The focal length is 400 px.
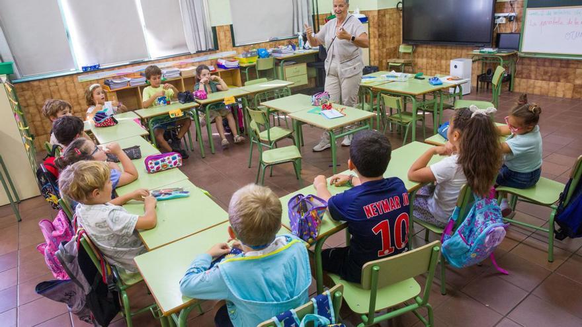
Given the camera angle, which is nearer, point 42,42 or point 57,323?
point 57,323

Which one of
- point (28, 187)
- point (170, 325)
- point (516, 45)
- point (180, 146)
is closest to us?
point (170, 325)

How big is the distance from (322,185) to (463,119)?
918 millimetres

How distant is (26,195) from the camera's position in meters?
4.39

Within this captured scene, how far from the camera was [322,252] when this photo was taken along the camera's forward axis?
2.17 meters

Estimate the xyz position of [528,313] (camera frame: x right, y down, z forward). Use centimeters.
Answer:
(136, 86, 228)

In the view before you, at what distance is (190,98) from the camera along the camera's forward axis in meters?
5.05

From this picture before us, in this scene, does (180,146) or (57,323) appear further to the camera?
(180,146)

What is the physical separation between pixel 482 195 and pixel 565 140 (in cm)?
335

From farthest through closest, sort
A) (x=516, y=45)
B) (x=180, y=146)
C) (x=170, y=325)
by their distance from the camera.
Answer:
(x=516, y=45) > (x=180, y=146) > (x=170, y=325)

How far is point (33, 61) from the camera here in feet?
19.4

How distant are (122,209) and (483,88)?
7.03 meters

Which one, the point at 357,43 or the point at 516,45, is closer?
the point at 357,43

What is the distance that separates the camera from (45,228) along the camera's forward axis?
2.36m

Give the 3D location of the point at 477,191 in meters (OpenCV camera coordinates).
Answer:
(1.02, 0.15, 2.18)

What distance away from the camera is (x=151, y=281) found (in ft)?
5.56

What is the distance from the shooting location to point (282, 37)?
8297 millimetres

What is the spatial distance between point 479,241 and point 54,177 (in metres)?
2.95

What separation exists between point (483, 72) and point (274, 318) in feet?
23.5

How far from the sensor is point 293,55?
767cm

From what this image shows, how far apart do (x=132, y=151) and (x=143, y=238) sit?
4.39 feet

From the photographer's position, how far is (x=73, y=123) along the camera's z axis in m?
2.94

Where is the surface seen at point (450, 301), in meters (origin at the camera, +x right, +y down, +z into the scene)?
(0.97, 0.84, 2.42)
